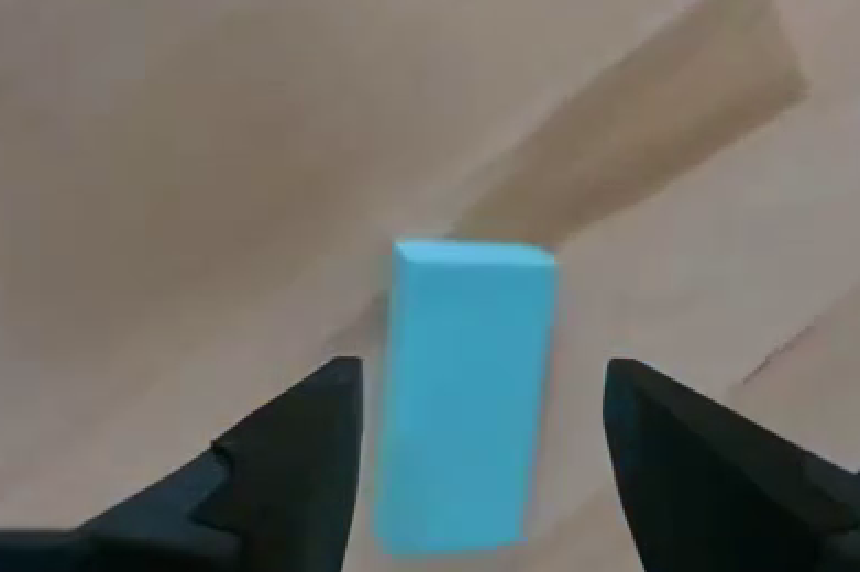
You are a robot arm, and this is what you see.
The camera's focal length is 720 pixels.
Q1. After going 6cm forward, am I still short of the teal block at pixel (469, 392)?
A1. No

